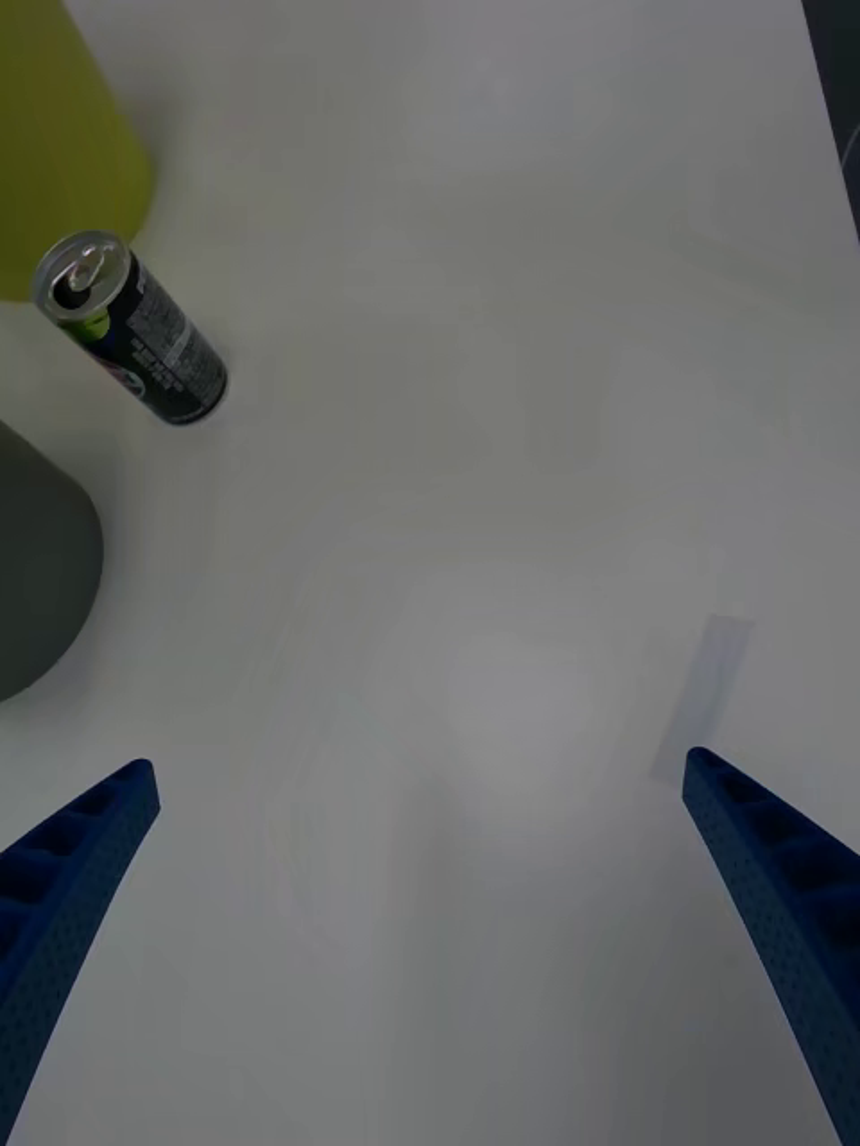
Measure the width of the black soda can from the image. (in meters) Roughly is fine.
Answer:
Approximately 0.05 m.
